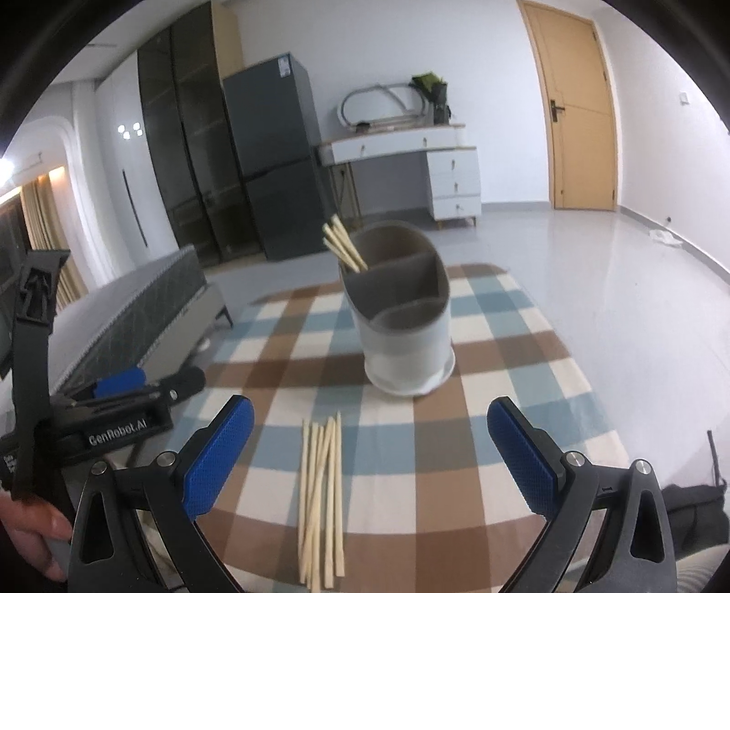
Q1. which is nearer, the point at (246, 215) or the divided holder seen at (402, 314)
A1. divided holder seen at (402, 314)

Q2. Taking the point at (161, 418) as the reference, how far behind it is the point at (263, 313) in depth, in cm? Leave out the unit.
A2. 45.1

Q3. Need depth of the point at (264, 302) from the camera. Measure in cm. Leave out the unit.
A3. 59.4

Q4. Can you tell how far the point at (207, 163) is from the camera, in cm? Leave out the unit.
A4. 148.5

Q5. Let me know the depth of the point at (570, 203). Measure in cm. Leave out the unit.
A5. 195.9

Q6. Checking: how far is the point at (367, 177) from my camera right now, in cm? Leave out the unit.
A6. 199.5

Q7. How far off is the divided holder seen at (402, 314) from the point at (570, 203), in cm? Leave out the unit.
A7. 267.1

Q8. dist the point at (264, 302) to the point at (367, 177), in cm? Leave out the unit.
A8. 175.9

